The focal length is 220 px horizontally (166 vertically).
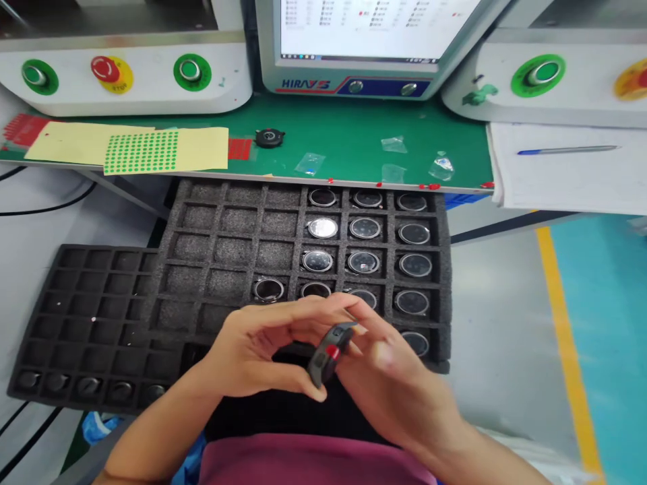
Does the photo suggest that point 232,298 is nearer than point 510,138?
Yes

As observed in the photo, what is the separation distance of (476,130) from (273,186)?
343 mm

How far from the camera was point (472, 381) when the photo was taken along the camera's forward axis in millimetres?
1041

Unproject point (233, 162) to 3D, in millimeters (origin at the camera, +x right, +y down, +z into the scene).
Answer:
(-146, -173, 325)

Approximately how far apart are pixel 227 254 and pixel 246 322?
214 mm

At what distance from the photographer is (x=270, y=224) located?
0.35 meters

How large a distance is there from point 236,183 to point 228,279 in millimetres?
223

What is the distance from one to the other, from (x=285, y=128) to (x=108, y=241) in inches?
27.99

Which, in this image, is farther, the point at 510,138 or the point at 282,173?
the point at 510,138

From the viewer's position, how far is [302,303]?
0.15 metres

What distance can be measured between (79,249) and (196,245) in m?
0.38

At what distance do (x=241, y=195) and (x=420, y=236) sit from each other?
11.66 inches

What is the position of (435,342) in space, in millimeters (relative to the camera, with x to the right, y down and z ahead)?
(146, 184, 345)

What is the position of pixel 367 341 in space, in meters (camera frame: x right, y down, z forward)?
(0.031, 0.102, 0.180)

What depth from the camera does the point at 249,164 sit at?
329 mm

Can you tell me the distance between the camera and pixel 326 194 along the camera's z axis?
1.197 ft

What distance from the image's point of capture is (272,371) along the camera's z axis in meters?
0.12

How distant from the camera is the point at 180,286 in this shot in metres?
0.30

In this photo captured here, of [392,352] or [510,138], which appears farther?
[510,138]

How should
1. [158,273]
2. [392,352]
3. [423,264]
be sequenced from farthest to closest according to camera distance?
[423,264]
[158,273]
[392,352]

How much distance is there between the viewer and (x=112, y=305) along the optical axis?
379 millimetres

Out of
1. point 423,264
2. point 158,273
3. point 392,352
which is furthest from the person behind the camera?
point 423,264

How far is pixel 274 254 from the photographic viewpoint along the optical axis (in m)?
0.34
